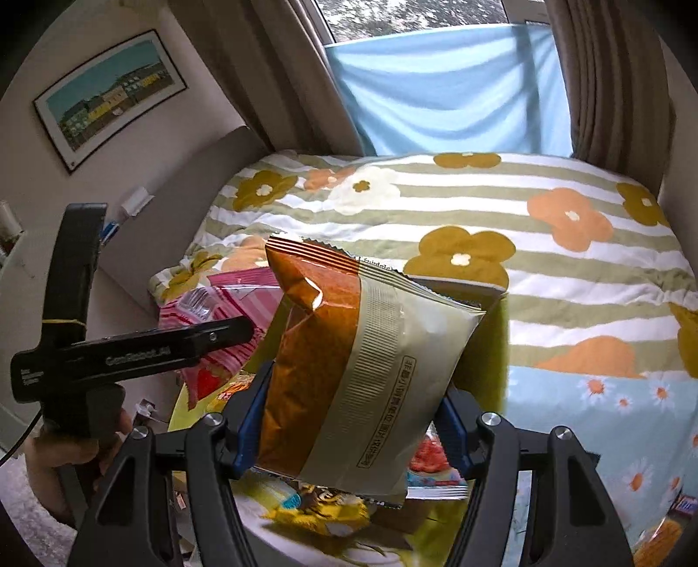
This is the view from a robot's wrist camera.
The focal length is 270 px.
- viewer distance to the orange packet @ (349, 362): 8.3 cm
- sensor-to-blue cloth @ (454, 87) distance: 89.6 cm
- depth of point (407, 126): 115.9 cm
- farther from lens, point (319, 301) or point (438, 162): point (438, 162)
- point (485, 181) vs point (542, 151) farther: point (542, 151)
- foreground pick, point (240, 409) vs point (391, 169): point (240, 409)
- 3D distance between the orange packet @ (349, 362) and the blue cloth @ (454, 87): 138.3 cm
